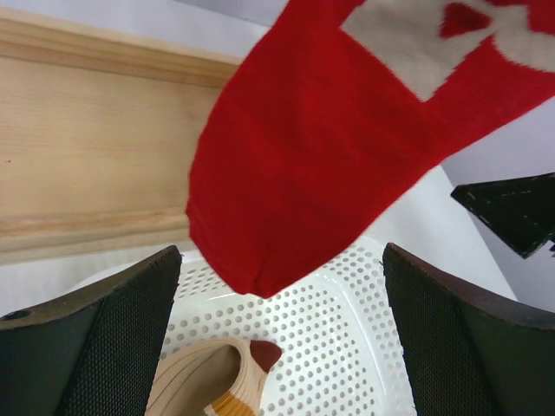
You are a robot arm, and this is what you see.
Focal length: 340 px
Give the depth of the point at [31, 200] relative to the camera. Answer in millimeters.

292 millimeters

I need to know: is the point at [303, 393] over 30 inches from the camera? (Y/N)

N

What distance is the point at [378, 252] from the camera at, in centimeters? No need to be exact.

38 centimeters

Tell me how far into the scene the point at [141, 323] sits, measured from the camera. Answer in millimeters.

109 millimeters

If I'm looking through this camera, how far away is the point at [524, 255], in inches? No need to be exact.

10 inches

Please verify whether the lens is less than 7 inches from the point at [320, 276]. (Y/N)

N

